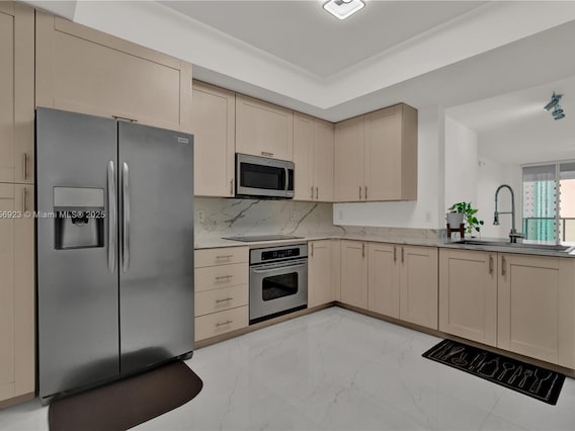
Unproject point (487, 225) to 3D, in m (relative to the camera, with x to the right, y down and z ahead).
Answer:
(3.76, 0.18, 5.63)

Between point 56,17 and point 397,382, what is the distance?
3.17 meters

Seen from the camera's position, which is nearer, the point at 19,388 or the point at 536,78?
the point at 19,388

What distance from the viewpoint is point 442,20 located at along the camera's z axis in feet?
7.40

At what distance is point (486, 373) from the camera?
7.04 ft

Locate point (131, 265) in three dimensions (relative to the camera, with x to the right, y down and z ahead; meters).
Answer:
(-1.04, 0.33, 2.10)

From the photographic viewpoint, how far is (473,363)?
2.29 metres

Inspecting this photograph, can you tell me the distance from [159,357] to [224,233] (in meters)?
1.44

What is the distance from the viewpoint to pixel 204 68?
253 cm

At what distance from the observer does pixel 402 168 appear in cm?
327

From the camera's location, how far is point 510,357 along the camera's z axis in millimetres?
2370

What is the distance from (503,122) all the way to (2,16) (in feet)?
17.1

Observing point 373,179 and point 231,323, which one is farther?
point 373,179

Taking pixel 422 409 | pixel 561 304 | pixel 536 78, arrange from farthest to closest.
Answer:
pixel 536 78
pixel 561 304
pixel 422 409

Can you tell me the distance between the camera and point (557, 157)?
20.4 ft

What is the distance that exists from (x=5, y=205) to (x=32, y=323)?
69 centimetres

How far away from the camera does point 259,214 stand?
371 centimetres

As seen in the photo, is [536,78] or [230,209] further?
[230,209]

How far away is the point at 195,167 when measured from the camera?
2.78m

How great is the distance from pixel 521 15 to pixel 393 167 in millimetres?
1618

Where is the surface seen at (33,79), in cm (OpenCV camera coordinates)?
(-148, -79, 186)

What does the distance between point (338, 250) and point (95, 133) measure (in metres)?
2.65

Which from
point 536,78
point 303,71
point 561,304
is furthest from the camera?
point 303,71
